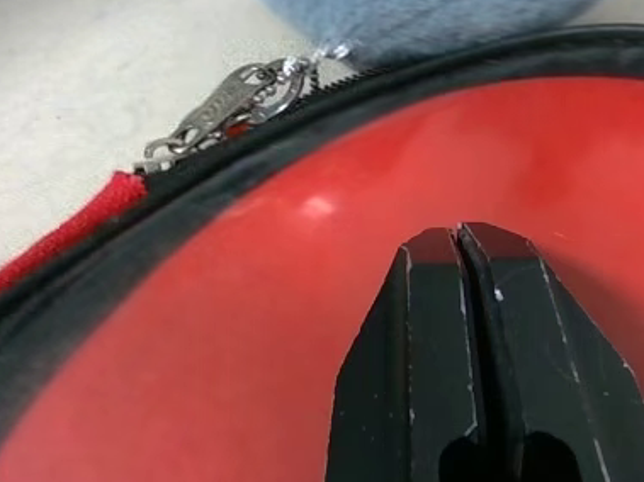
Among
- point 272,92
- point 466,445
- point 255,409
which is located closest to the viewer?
point 466,445

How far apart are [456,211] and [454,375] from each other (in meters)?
0.045

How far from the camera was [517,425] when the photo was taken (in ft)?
0.208

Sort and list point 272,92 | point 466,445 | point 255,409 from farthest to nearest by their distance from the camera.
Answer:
point 272,92 → point 255,409 → point 466,445

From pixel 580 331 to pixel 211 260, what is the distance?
6.1 cm

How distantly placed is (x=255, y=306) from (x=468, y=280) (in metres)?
0.039

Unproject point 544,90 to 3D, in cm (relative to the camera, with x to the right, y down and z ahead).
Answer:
(3.9, -2.6, 11.3)

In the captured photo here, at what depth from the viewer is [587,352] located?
0.068 meters

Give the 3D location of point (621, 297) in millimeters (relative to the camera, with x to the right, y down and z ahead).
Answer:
(46, 9, 100)

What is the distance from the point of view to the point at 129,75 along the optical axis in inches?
6.22

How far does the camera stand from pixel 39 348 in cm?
10.7

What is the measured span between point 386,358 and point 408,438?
1.0 centimetres

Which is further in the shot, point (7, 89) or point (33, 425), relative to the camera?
point (7, 89)

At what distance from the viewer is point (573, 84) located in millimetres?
114

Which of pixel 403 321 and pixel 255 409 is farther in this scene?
pixel 255 409

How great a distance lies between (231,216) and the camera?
4.48 inches

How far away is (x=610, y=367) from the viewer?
67mm

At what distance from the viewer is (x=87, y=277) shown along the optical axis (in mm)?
110

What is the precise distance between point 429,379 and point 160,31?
126mm

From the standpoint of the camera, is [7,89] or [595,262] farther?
[7,89]

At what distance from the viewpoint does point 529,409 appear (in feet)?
0.208

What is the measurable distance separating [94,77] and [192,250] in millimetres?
71

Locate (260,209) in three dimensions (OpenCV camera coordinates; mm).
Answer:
(-10, -5, 114)
